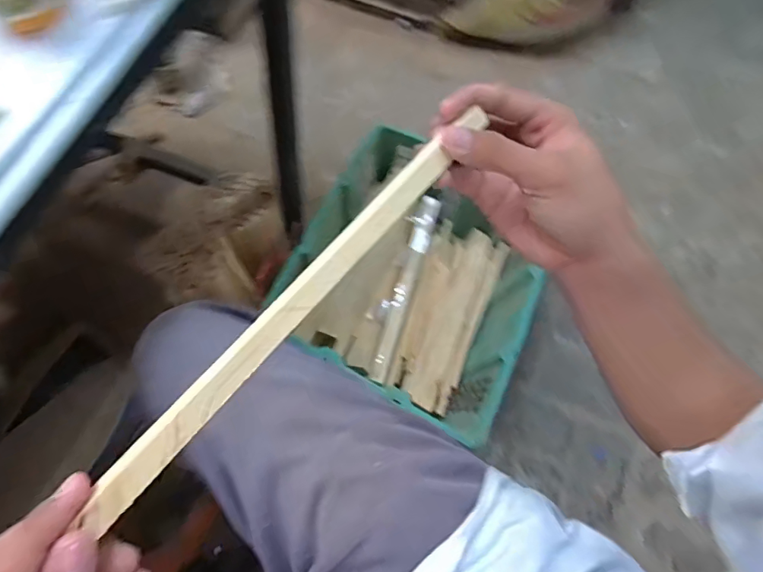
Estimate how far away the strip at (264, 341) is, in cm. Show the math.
Edges: (441, 145), (79, 529)
Real size ≈ 24.7 cm
Apparent size = √((441 − 79)² + (529 − 145)²) = 528 px
Focal length ≈ 480 px
Distance from the camera = focal length × real size ÷ apparent size = 480 × 24.7 ÷ 528 = 22.5 cm
